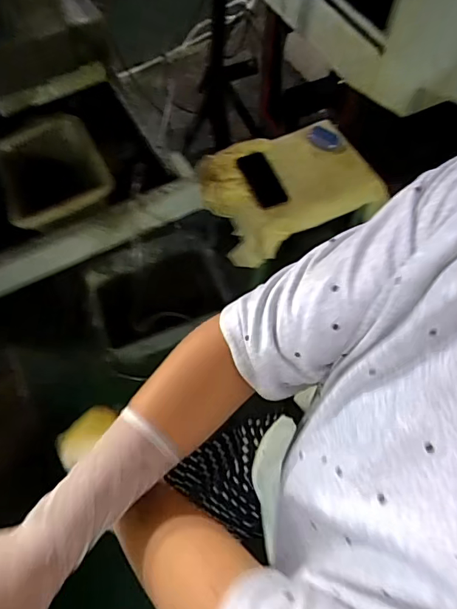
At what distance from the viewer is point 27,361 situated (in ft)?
4.78

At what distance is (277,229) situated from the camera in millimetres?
1104

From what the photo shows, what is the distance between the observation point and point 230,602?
0.25 meters

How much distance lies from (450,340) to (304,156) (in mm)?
999

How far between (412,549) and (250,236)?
0.93 meters

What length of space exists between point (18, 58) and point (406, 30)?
704 millimetres

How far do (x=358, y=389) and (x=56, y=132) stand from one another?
36.02 inches

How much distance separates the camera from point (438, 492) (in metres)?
0.23

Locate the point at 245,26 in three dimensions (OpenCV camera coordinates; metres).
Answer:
(0.059, -0.986, 1.629)

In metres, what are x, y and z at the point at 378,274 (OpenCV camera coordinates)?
(0.087, -0.018, 0.268)

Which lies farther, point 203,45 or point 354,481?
point 203,45

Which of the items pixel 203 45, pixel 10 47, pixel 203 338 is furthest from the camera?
pixel 203 45

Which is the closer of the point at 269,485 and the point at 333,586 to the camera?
the point at 333,586

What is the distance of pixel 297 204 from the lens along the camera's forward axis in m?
1.11

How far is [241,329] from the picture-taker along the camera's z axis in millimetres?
339

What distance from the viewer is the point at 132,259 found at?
1536mm

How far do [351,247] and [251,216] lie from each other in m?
0.81

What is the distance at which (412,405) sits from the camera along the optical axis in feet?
0.80

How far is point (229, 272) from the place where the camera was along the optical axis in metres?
1.38

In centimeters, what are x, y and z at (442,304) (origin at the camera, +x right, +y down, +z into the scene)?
(10.7, 0.0, 23.0)

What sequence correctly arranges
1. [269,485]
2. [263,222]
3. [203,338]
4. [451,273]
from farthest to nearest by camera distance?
[263,222], [269,485], [203,338], [451,273]

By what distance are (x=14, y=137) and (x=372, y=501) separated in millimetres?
983
